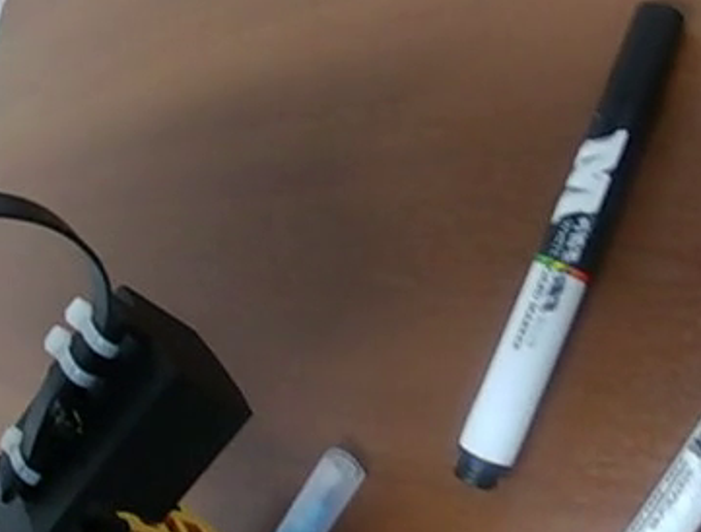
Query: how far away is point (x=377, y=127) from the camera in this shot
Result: 0.294 m
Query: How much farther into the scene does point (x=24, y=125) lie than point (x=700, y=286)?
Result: 0.362 m
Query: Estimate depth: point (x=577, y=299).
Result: 0.214 m
